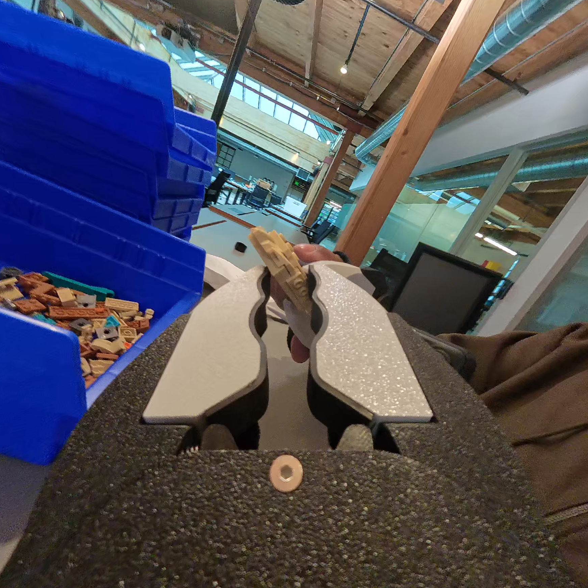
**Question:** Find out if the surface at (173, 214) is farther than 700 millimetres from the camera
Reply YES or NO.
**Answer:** NO

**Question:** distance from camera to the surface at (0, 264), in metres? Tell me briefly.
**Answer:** The distance between the lens and the surface at (0, 264) is 0.288 metres.

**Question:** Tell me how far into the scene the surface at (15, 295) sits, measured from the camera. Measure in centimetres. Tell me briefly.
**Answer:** The estimated depth of the surface at (15, 295) from the camera is 24.7 centimetres.

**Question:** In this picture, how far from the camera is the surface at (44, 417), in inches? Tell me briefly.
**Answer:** The depth of the surface at (44, 417) is 5.4 inches.

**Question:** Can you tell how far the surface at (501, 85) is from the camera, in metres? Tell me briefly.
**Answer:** Relative to the camera, the surface at (501, 85) sits at a depth of 3.212 metres.

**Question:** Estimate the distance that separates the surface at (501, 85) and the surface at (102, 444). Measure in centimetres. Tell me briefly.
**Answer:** The distance of the surface at (501, 85) from the surface at (102, 444) is about 473.0 centimetres.

